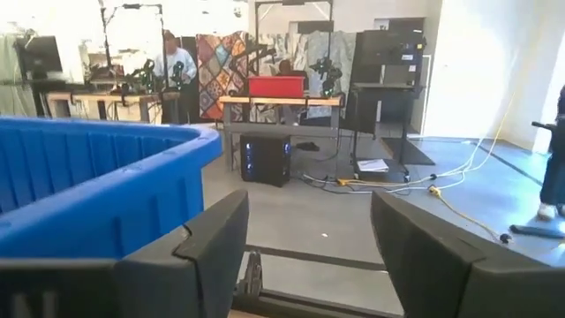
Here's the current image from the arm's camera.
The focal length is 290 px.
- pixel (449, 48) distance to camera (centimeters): 389
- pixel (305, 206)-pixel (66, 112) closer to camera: pixel (305, 206)
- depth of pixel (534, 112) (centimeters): 359
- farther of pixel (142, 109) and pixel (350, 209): pixel (142, 109)
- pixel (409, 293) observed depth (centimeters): 8
